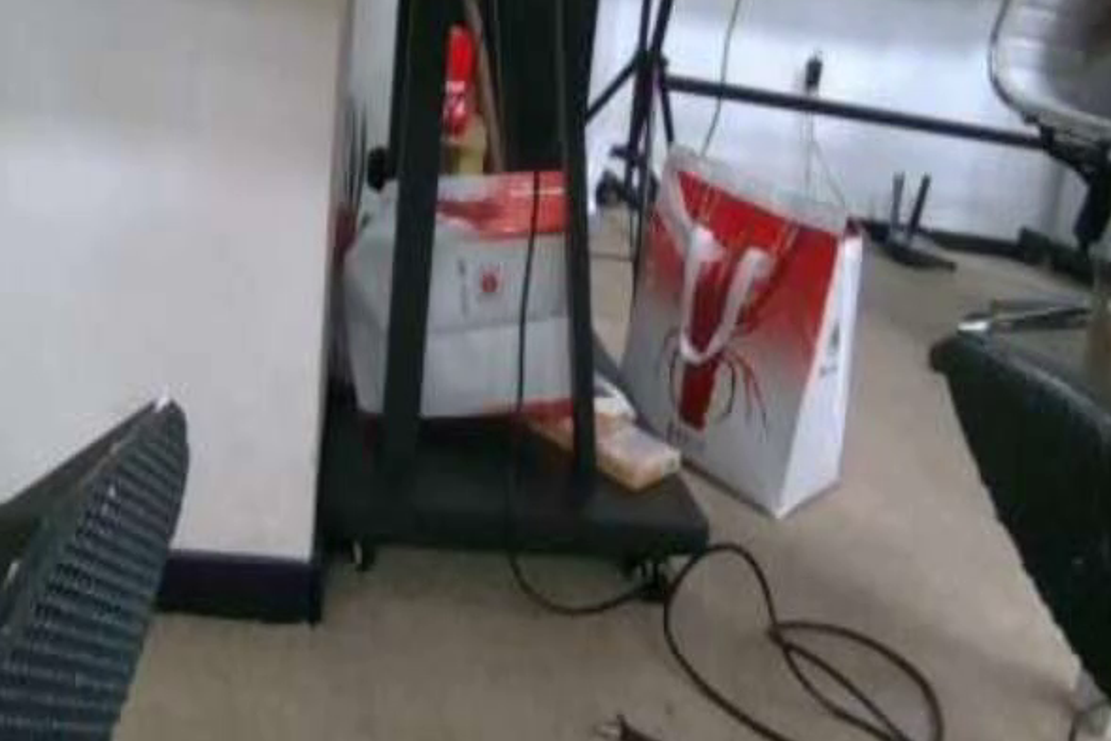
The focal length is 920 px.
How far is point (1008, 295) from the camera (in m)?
2.624
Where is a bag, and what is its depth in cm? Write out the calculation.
Pixel: (738, 361)
Edge pixels: (633, 315), (852, 353)
Size in the image = √((852 - 633)² + (353 - 315)²) = 222 px
Real size ≈ 29.8 cm
Distance from the camera = focal length × real size / size in the image = 920 × 29.8 / 222 = 123.5 cm
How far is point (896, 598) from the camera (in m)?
1.073
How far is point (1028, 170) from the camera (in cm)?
303.9
